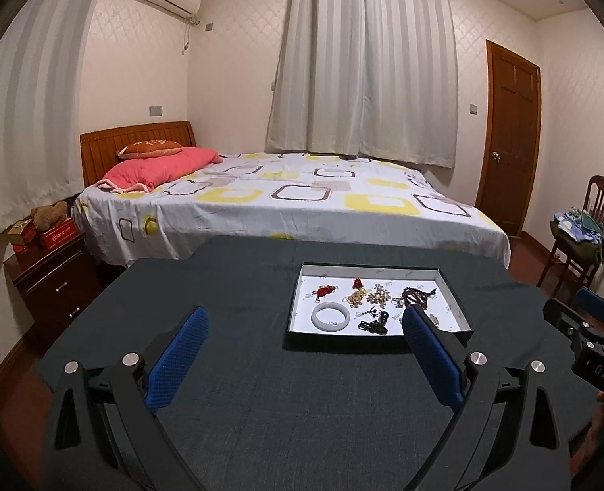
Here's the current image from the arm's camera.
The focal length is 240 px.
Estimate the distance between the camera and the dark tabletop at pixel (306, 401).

0.280 m.

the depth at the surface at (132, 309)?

It's about 0.407 m away.

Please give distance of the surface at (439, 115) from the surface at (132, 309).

Looks like 2.303 m.

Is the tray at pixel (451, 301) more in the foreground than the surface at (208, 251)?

yes

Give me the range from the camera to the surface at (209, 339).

It's roughly 0.371 m from the lens.

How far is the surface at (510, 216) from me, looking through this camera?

Its depth is about 1.925 m.

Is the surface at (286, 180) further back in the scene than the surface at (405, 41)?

no

